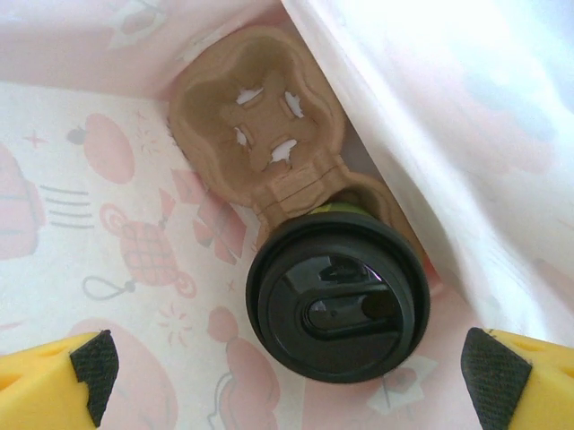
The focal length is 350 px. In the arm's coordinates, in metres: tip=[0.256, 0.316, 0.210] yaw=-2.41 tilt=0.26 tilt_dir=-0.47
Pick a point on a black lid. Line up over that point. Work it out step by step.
Black lid: at (337, 290)
Where the gripper would land: (301, 263)
Gap right in the picture ≈ 0.016 m
Gap up in the picture ≈ -0.012 m
Picture right, in the arm's axes = (cos(yaw), sin(yaw)) = (cos(-2.41), sin(-2.41)) = (-0.744, -0.668)
Picture up, in the arm's axes = (-sin(yaw), cos(yaw)) = (0.668, -0.744)
Move = gap right × picture right + gap up × picture up = 0.016 × (-0.744, -0.668) + (-0.012) × (0.668, -0.744) = (-0.020, -0.002) m
Target = tip + move = (0.256, 0.316) + (-0.020, -0.002) = (0.236, 0.314) m
Distance to move = √((-0.020)² + (-0.002)²) = 0.02010 m
Already lined up (within 0.02 m)? 0.02010 ≥ 0.02, so no
